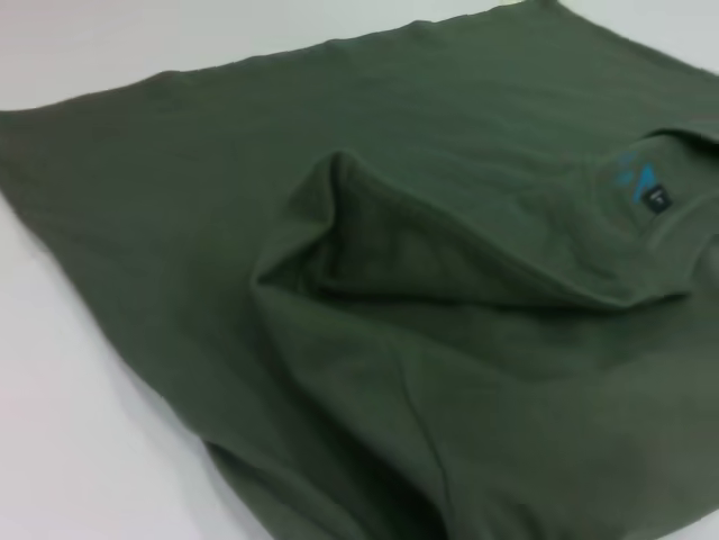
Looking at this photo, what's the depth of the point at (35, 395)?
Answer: approx. 10.5 in
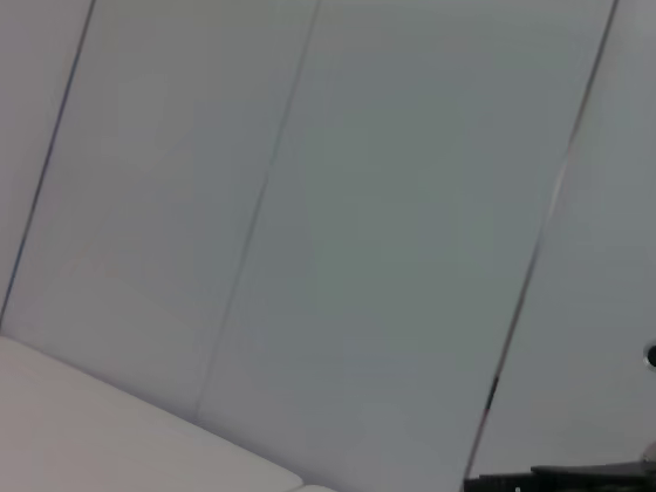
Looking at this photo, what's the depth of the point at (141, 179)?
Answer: approx. 41.8 in
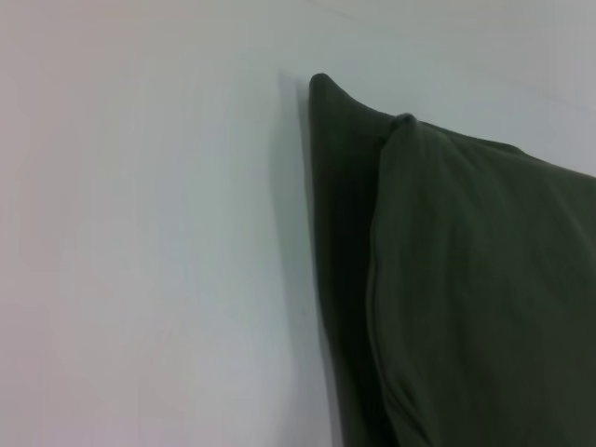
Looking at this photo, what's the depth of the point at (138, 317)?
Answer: approx. 7.5 in
